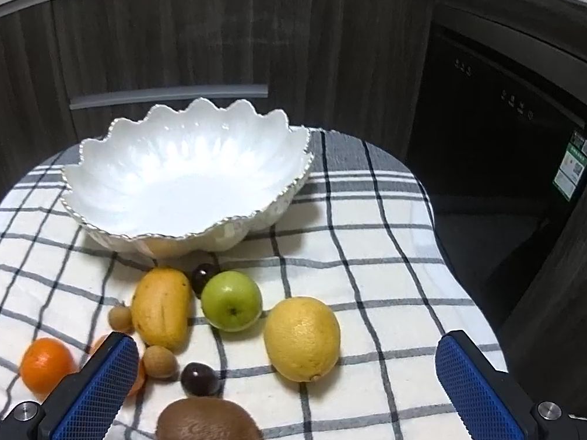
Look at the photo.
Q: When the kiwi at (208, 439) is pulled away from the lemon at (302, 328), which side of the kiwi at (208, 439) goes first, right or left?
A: left
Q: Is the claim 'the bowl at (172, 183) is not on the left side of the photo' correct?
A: no
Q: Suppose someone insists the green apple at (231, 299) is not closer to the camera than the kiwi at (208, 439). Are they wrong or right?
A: right
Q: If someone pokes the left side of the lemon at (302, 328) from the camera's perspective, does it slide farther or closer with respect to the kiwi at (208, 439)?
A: farther
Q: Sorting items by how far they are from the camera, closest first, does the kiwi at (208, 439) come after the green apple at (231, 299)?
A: no
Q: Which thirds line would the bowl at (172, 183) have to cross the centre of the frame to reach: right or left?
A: right
